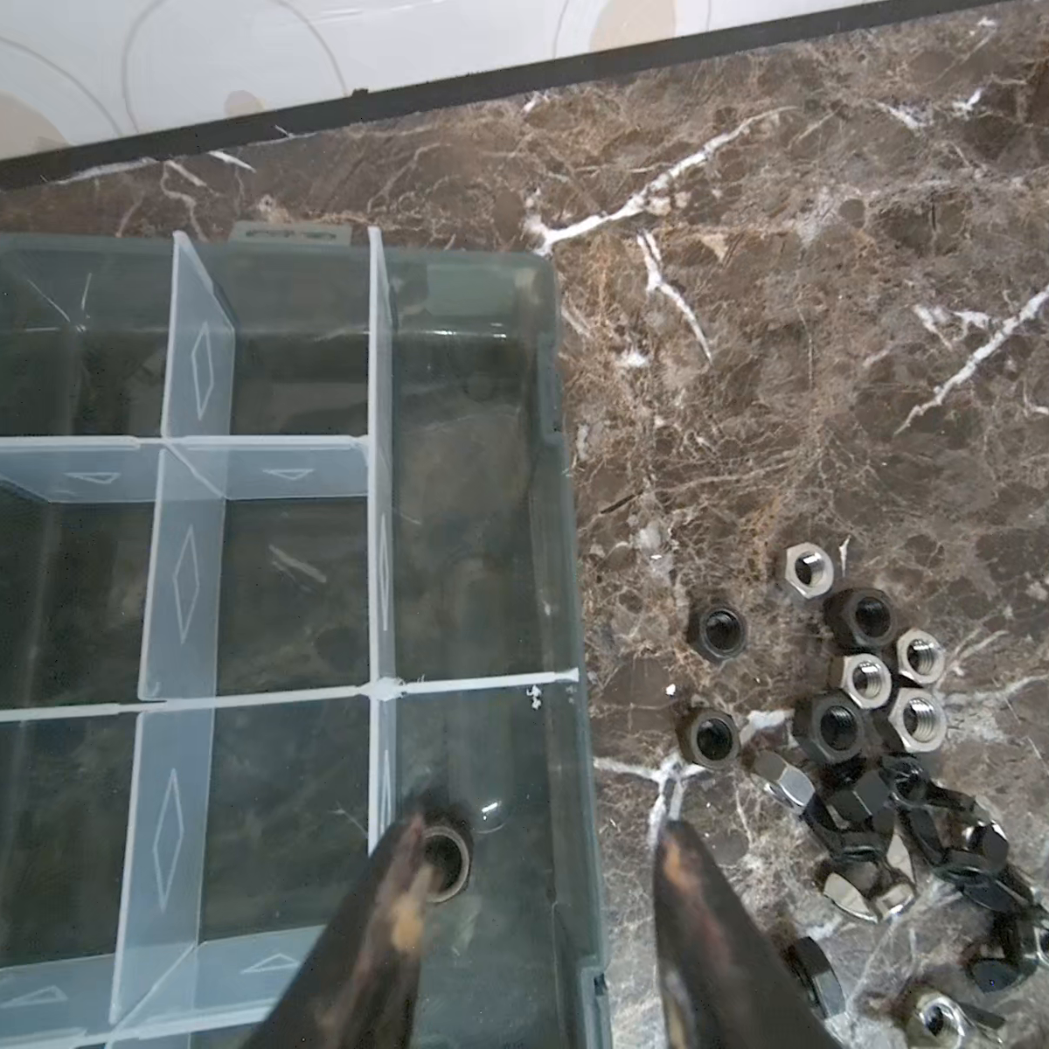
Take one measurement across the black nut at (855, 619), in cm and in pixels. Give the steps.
Real size ≈ 2.9 cm
Opposite edges: (824, 619), (894, 619)
Size in the image = 894 - 824 = 70 px
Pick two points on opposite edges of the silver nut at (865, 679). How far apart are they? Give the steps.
Real size ≈ 2.7 cm
Opposite edges: (835, 658), (890, 697)
Size in the image = sqrt((890 - 835)^2 + (697 - 658)^2) = 67 px
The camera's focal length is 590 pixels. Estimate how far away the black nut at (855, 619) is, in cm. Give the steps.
Distance = focal length * real size / size in the image = 590 * 2.9 / 70 = 24.4 cm
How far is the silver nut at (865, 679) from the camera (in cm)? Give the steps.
Distance = focal length * real size / size in the image = 590 * 2.7 / 67 = 23.8 cm
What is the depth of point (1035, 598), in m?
0.276
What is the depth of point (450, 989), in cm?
20.2
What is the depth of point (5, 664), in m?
0.197
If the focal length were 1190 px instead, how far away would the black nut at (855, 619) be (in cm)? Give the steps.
Distance = focal length * real size / size in the image = 1190 * 2.9 / 70 = 49.3 cm
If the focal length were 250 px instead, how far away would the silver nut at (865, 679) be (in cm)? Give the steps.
Distance = focal length * real size / size in the image = 250 * 2.7 / 67 = 10.1 cm
